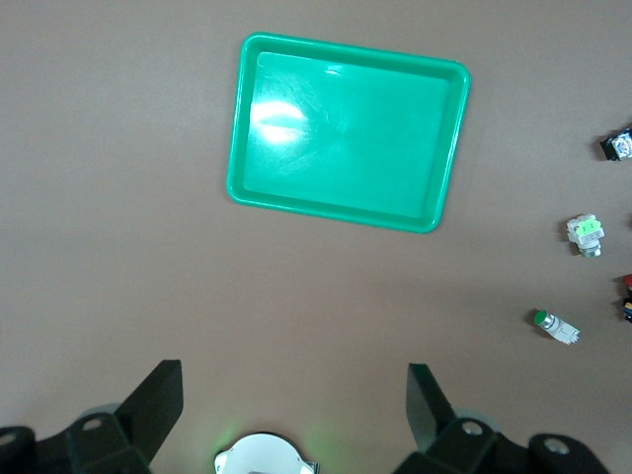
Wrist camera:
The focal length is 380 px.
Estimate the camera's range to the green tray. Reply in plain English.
The distance from the camera to the green tray is 59.2 cm.
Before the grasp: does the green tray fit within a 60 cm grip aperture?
Yep
